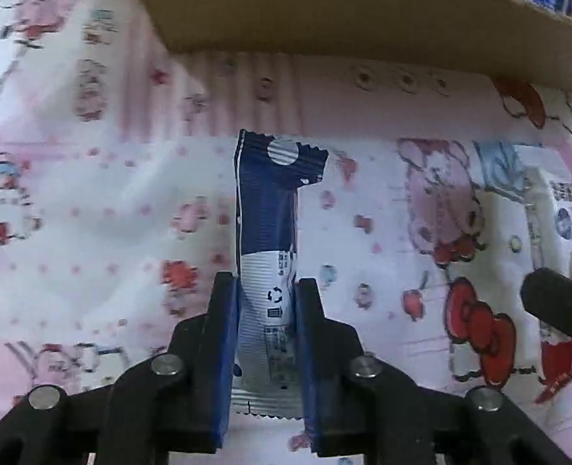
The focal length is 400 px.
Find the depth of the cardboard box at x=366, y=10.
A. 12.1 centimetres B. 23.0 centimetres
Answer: A.
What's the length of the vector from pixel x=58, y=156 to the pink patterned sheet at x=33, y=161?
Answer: 1.2 centimetres.
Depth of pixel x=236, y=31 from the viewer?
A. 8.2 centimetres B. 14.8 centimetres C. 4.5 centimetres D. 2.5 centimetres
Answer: B.
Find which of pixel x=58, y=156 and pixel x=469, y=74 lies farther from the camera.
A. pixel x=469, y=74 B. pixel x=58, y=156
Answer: A.
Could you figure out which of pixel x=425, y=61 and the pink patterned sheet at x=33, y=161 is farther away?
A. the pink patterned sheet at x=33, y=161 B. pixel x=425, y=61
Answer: B.
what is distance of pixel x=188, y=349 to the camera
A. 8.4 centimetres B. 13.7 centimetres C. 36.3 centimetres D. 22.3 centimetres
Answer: A.
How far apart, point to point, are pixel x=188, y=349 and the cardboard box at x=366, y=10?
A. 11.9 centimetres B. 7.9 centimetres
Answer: A.
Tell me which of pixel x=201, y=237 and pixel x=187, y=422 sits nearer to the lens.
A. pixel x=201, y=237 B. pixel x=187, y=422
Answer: B.
